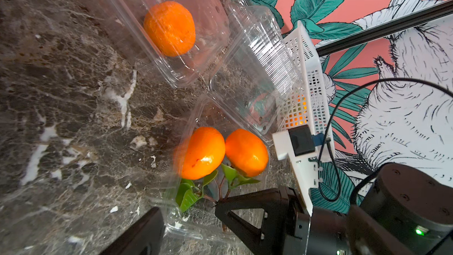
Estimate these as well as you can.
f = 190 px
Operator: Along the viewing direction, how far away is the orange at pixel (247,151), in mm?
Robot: 214 mm
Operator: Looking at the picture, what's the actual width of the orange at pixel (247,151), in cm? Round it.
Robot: 6 cm
